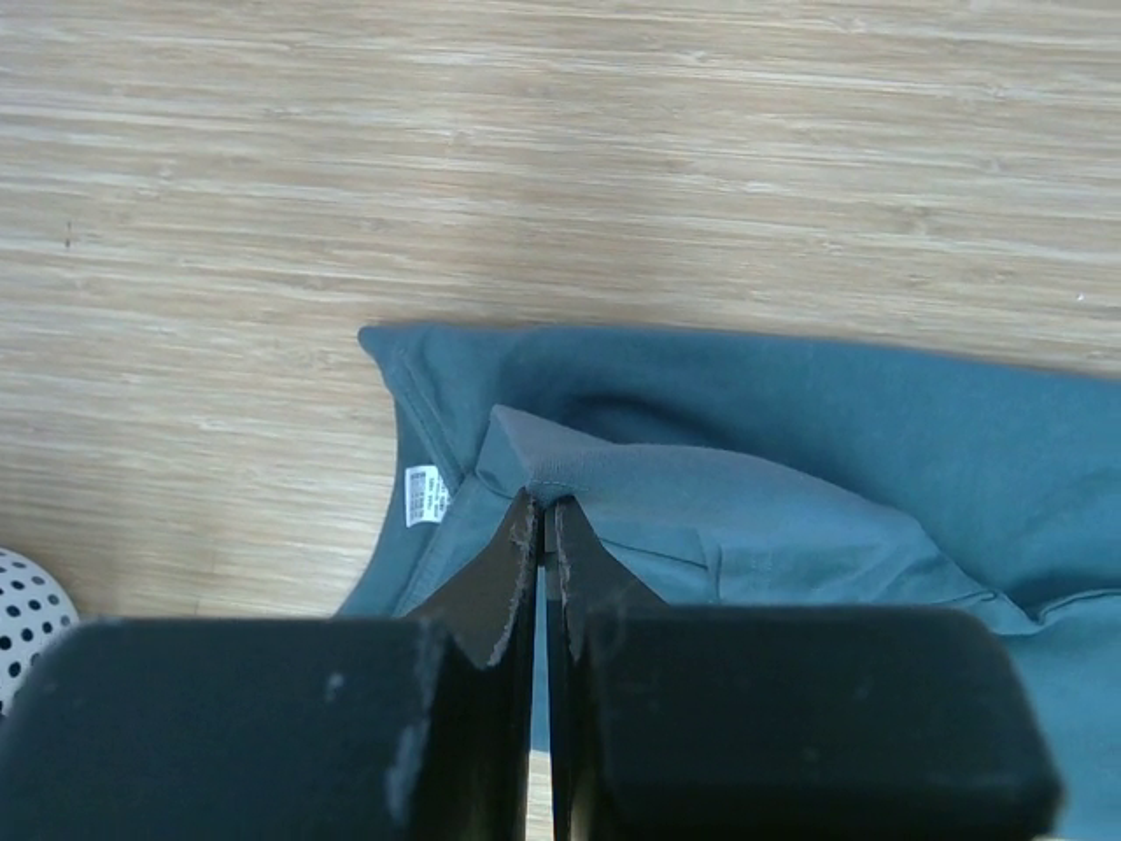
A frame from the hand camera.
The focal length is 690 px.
### Assuming grippers parked at each side edge of the image and the closer one picks things up, will the right gripper pick up the slate blue-grey t-shirt at (838, 451)?
yes

### For someone being photographed and looking back at this camera, is the slate blue-grey t-shirt at (838, 451) on their left or right?
left

